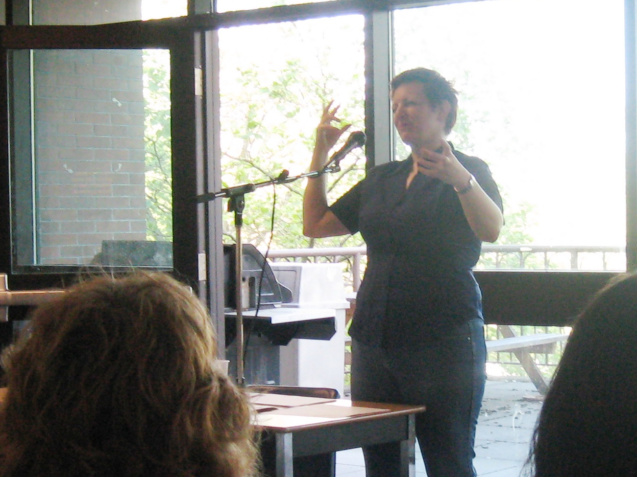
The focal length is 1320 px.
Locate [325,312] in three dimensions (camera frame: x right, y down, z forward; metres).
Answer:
(0.03, 0.36, 6.29)

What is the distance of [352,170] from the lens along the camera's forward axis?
5.31 meters

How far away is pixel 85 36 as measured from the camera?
18.2ft

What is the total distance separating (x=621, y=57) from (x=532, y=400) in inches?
47.5

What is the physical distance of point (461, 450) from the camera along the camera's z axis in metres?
3.77

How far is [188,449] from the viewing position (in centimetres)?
121

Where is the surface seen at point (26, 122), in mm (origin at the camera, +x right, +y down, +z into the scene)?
(-1245, -496, 5753)

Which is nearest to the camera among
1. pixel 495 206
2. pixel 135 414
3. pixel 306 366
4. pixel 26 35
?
pixel 135 414

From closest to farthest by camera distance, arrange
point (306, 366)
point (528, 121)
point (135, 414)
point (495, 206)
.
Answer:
1. point (135, 414)
2. point (495, 206)
3. point (528, 121)
4. point (306, 366)

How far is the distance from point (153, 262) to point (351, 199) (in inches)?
62.5

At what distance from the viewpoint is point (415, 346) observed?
3.80 m

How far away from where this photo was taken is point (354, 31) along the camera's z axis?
5.10 m

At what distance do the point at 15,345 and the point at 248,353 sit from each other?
477cm

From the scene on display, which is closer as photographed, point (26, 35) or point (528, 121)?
point (528, 121)

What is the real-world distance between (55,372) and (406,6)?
12.6ft

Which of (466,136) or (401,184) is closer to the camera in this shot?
(401,184)

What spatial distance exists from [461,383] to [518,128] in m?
1.28

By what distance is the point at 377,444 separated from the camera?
139 inches

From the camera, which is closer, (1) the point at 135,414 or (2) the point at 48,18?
(1) the point at 135,414

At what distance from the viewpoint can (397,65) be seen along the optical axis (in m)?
4.95

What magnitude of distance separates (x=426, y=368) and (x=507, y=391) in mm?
1193

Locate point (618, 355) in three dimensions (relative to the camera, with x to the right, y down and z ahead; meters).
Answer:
(0.27, 0.11, 1.16)

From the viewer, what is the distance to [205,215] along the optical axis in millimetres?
5427
